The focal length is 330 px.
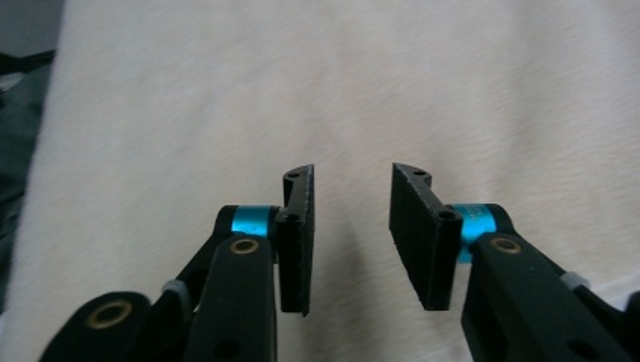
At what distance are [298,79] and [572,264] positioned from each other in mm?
155

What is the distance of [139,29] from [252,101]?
0.397 feet

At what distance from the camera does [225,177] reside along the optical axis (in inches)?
6.22

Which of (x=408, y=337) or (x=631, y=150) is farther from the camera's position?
(x=631, y=150)

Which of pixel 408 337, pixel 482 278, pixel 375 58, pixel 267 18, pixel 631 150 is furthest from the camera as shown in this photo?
pixel 267 18

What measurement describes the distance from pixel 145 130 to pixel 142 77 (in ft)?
0.150

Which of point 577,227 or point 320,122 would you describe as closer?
point 577,227

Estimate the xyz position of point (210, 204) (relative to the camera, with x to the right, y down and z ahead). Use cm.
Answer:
(-5.0, 1.0, 15.2)

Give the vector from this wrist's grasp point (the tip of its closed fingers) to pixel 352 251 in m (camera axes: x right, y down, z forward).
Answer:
(0.005, 0.020, 0.020)

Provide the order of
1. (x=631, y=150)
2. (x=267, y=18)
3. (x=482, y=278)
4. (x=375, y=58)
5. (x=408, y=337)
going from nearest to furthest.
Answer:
(x=482, y=278)
(x=408, y=337)
(x=631, y=150)
(x=375, y=58)
(x=267, y=18)

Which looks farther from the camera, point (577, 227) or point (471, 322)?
point (577, 227)

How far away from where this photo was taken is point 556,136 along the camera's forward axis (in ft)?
0.504

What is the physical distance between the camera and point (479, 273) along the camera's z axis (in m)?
0.066

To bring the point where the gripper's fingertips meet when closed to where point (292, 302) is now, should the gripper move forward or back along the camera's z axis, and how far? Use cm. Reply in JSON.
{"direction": "back", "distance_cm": 3.5}

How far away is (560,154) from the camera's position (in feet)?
0.488

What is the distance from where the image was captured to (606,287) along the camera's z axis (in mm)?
120

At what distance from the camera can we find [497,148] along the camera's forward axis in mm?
153

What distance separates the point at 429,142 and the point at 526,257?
0.326 feet

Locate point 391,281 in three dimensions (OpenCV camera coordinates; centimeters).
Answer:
(2.8, 3.8, 12.5)

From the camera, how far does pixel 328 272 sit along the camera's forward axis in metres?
0.129

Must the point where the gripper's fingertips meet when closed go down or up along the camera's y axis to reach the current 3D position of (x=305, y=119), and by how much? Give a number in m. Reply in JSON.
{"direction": "up", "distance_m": 0.040}

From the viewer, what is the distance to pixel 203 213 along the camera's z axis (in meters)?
0.150

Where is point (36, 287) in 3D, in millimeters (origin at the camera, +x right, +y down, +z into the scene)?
(-121, 45, 140)

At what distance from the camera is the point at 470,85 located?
0.174 metres

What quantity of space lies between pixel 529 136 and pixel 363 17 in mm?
124

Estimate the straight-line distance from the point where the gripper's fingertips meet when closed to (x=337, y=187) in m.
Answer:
0.036
